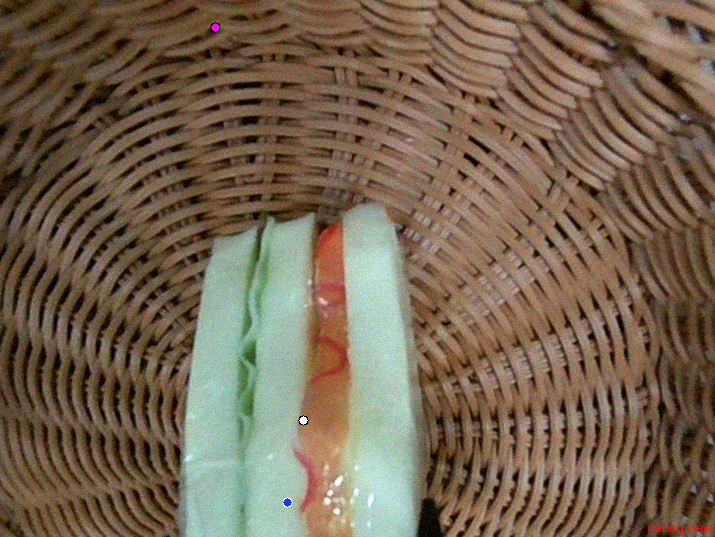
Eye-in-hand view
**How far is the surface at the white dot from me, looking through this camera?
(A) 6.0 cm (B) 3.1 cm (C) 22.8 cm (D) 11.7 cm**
(D) 11.7 cm

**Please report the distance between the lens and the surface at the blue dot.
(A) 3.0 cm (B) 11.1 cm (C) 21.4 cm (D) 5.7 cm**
(B) 11.1 cm

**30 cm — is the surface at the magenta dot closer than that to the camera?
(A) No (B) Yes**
(B) Yes

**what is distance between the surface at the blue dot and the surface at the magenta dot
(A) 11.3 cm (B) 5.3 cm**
(A) 11.3 cm

